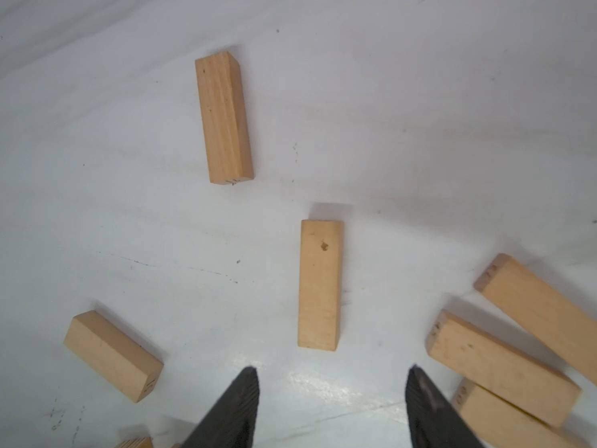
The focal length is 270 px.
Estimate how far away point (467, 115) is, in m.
0.159
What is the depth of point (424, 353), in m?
0.170
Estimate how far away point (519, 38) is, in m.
0.152
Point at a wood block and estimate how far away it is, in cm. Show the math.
Position in the image: (528, 300)
Edges: (540, 339), (569, 301)
Size in the image = √((569 - 540)² + (339 - 301)²) = 48 px
Real size ≈ 2.4 cm
Distance = focal length × real size / size in the image = 270 × 2.4 / 48 = 13.5 cm
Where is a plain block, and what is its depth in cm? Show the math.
Position in the image: (320, 233)
Edges: (317, 348), (322, 220)
Size in the image = √((322 - 317)² + (348 - 220)²) = 128 px
Real size ≈ 7.4 cm
Distance = focal length × real size / size in the image = 270 × 7.4 / 128 = 15.6 cm
